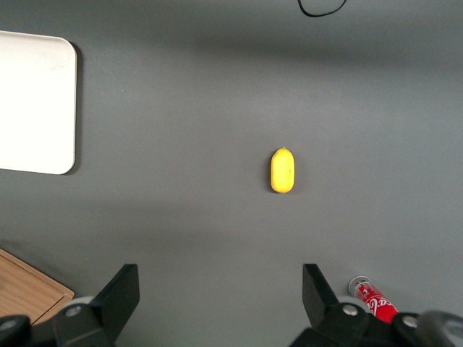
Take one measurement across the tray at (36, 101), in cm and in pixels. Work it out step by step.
True size ≈ 26.9 cm
Edge pixels: (39, 35), (39, 172)
Size in the image = 172 - 35 = 137 px
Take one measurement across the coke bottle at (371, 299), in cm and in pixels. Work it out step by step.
True size ≈ 4.2 cm
Edge pixels: (366, 306), (380, 291)
Size in the image = √((380 - 366)² + (306 - 291)²) = 21 px
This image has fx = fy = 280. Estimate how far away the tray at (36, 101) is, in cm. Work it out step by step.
Distance = focal length × true size / size in the image = 280 × 26.9 / 137 = 55.0 cm
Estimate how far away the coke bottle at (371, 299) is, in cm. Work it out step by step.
Distance = focal length × true size / size in the image = 280 × 4.2 / 21 = 56.0 cm
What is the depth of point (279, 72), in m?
0.551
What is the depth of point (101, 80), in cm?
54.9
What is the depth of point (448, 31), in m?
0.544
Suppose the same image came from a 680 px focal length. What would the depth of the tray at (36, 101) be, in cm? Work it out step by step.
Distance = focal length × true size / size in the image = 680 × 26.9 / 137 = 133.5 cm
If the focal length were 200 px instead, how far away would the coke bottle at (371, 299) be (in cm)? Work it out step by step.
Distance = focal length × true size / size in the image = 200 × 4.2 / 21 = 40.0 cm
